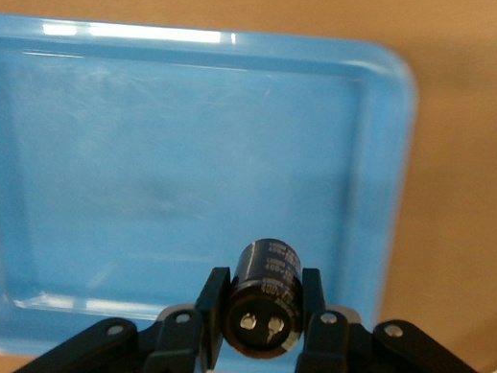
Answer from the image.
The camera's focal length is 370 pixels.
### What width must the gripper clear to close on the capacitor?
A) 27 mm
B) 112 mm
C) 225 mm
D) 55 mm
A

### What distance is the capacitor from the camera at?
A) 223 mm
B) 132 mm
B

### Tell me how long the capacitor is, end to end.
A) 49 mm
B) 31 mm
A

